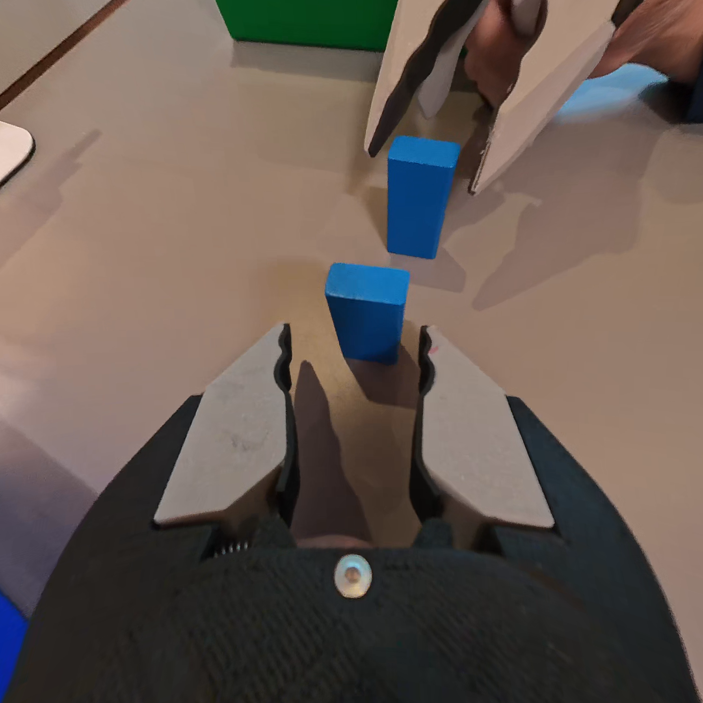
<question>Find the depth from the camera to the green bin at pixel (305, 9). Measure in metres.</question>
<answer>0.25 m</answer>
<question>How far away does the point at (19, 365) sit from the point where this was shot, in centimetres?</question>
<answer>19 cm</answer>
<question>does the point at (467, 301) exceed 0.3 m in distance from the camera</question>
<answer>No</answer>
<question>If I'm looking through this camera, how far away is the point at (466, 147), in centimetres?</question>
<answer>22 cm</answer>
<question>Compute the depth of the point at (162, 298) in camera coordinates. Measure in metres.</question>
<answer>0.20 m</answer>
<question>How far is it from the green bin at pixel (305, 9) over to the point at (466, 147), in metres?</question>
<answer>0.18 m</answer>
